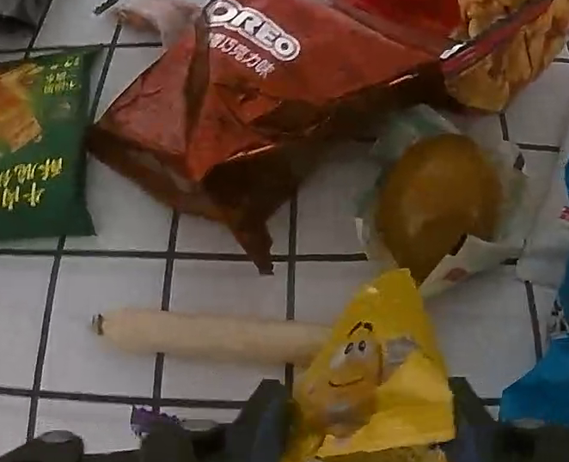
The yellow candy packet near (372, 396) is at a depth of 12.6cm.
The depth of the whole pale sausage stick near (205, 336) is 18.1cm.
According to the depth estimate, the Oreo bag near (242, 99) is 17.3cm from the camera.
